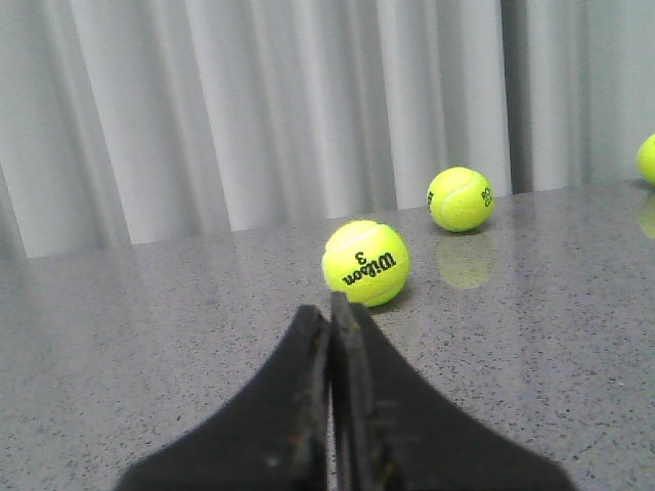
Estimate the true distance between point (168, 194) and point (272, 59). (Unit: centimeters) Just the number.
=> 22.8
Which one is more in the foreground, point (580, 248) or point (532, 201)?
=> point (580, 248)
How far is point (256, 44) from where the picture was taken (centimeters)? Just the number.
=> 63.8
